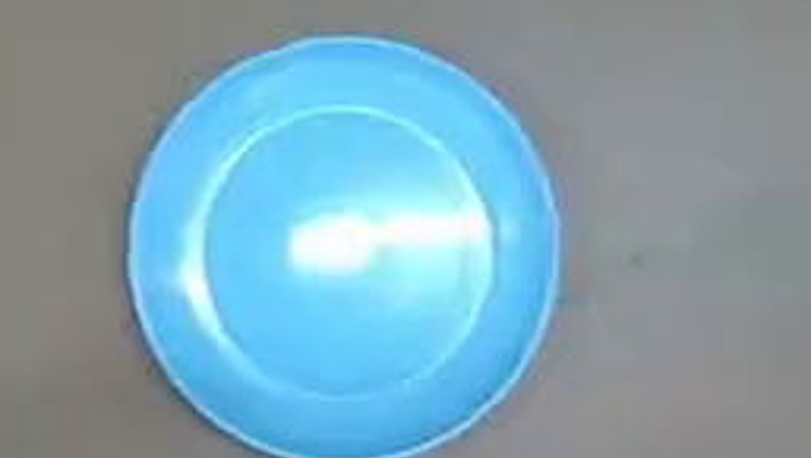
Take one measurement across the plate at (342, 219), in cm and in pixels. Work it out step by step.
Real size ≈ 19.7 cm
Edges: (130, 251), (556, 251)
Apparent size = 556 - 130 = 426 px
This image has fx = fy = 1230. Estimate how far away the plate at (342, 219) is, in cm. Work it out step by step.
Depth = focal length · real size / apparent size = 1230 · 19.7 / 426 = 56.9 cm
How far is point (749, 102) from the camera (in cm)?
58.5
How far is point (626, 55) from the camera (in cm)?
58.3
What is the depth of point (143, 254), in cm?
56.5
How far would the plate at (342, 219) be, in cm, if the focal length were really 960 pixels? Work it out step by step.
Depth = focal length · real size / apparent size = 960 · 19.7 / 426 = 44.4 cm
